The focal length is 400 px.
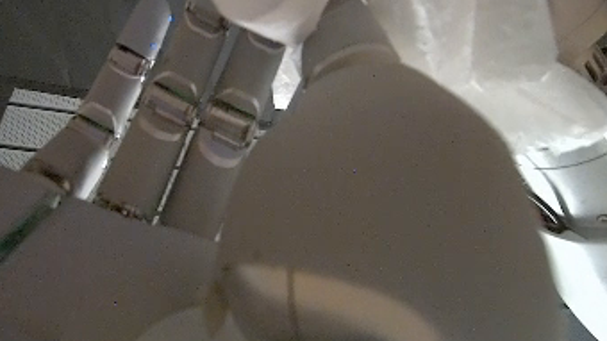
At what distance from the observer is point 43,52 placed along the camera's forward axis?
2.196 feet

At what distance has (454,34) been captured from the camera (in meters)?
0.12

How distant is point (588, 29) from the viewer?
7.42 inches

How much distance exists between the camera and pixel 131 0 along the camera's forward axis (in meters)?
0.60

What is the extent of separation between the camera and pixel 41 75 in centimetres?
71.7

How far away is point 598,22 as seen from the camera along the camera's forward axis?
0.621 ft
